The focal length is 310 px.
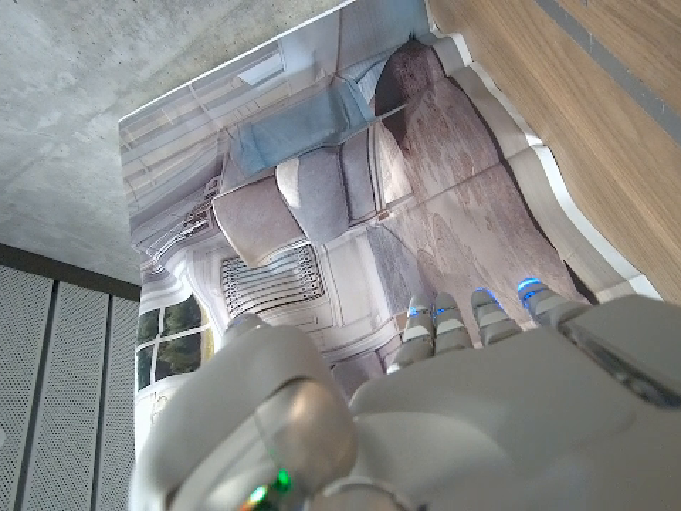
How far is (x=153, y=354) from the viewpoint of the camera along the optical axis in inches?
26.96

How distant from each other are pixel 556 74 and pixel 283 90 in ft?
2.157

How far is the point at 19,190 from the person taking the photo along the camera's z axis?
3.516ft

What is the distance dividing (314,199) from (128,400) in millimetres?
1224

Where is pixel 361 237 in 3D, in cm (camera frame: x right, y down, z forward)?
(3.9, -2.8, 56.0)

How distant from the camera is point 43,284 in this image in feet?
4.216

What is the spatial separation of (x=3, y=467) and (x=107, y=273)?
71.9 cm

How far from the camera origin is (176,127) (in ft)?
2.931

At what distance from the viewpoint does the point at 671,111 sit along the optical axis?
0.228 m

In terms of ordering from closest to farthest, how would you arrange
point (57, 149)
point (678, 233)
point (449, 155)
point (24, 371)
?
point (678, 233)
point (449, 155)
point (57, 149)
point (24, 371)

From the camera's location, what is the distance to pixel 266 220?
64.1 centimetres

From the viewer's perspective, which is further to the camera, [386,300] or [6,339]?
[6,339]

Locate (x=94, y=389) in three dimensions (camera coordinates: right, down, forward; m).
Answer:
(-0.907, 0.462, 1.234)

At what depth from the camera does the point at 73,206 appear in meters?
1.163

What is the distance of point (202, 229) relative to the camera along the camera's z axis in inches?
27.64

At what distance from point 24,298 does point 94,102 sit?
756 mm

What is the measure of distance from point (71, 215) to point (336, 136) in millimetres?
1081

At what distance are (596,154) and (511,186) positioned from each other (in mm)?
125

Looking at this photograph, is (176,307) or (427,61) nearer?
(427,61)

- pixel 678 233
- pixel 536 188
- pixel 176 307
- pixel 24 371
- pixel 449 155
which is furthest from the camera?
pixel 24 371

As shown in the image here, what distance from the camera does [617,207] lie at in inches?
13.17

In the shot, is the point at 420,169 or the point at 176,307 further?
the point at 176,307

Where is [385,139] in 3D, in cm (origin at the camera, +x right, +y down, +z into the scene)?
(8.2, -18.6, 55.9)
